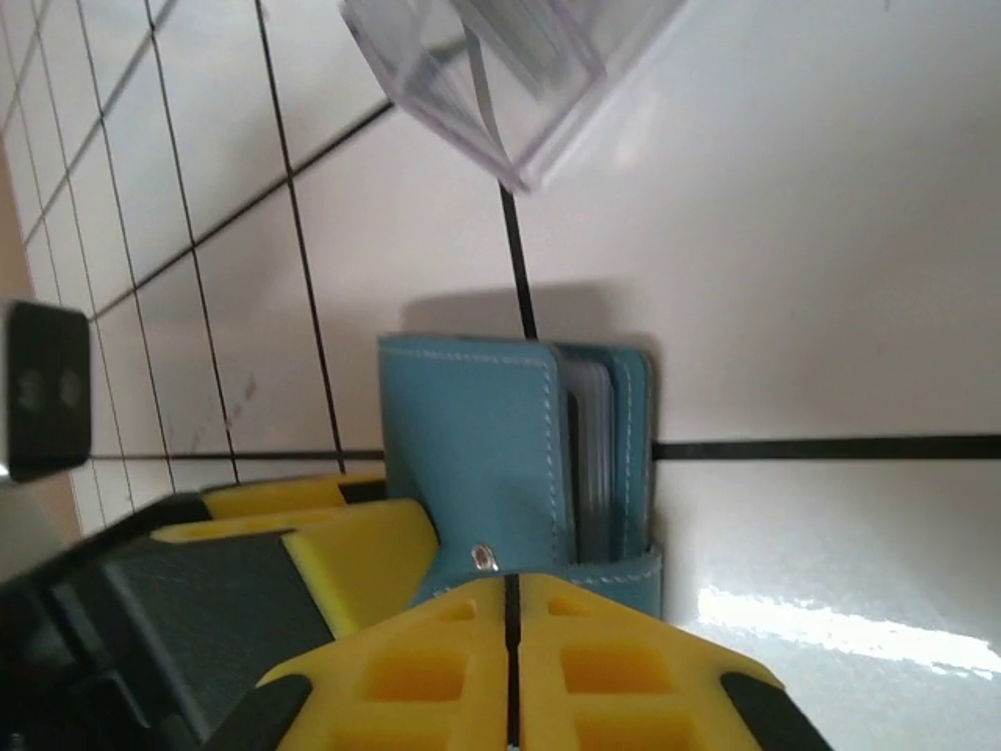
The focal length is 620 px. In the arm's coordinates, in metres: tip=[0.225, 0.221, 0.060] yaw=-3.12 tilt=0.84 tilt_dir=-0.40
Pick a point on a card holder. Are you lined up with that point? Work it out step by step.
Card holder: pixel (468, 454)
Where the gripper would land if lowered vertically: (682, 520)
Gap right in the picture ≈ -0.044 m
Gap up in the picture ≈ 0.010 m
Picture right, in the arm's axes = (cos(yaw), sin(yaw)) = (cos(-3.12), sin(-3.12)) = (-1.000, -0.022)
Picture up, in the arm's axes = (-sin(yaw), cos(yaw)) = (0.022, -1.000)
Move = gap right × picture right + gap up × picture up = -0.044 × (-1.000, -0.022) + 0.010 × (0.022, -1.000) = (0.044, -0.009) m
Target = tip + move = (0.225, 0.221) + (0.044, -0.009) = (0.269, 0.212) m
Length of the move = √(0.044² + (-0.009)²) = 0.045 m
Lined up (within 0.02 m)? 0.045 ≥ 0.02, so no
